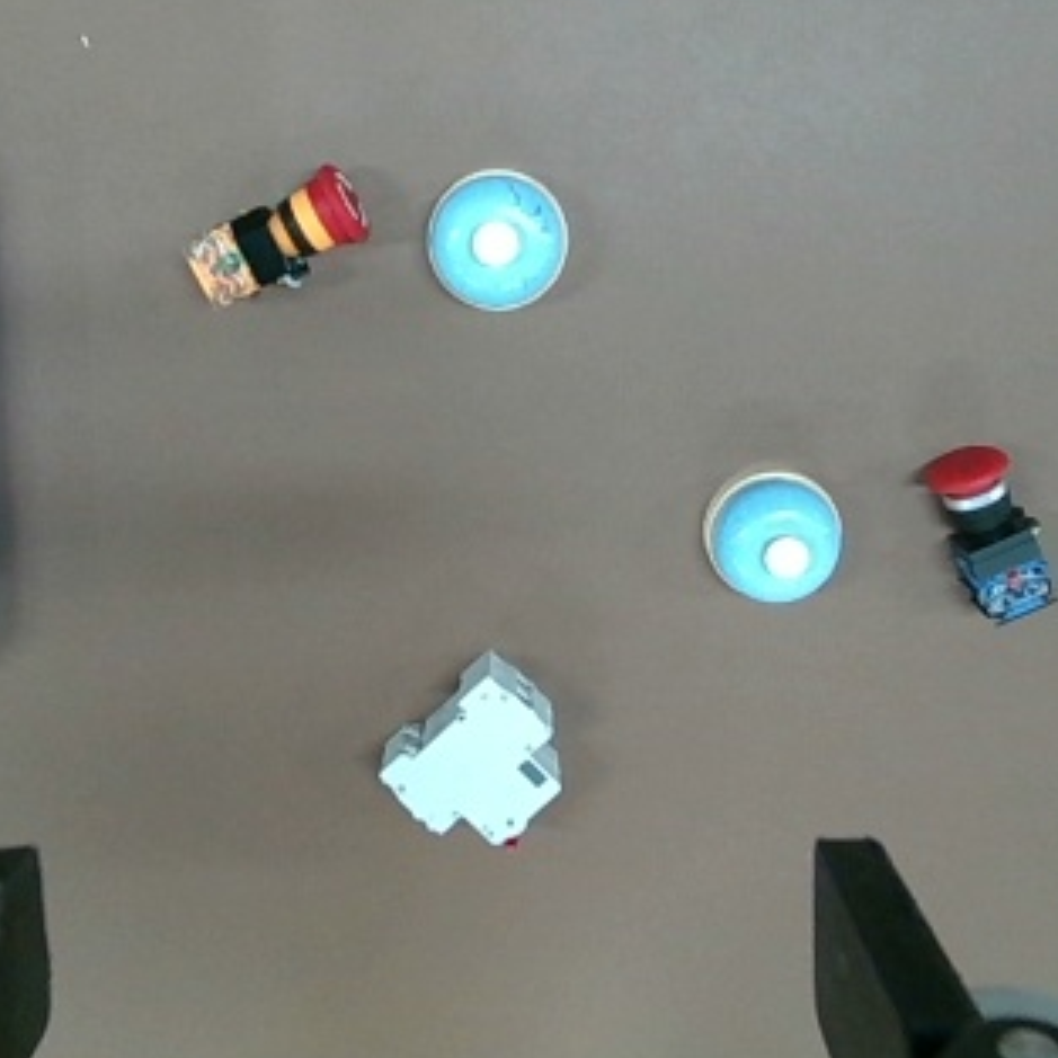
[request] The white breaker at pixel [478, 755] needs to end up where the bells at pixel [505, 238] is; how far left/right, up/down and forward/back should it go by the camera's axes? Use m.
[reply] 0.013 metres to the right / 0.237 metres up / 0.044 metres back.
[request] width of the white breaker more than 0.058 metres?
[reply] Yes.
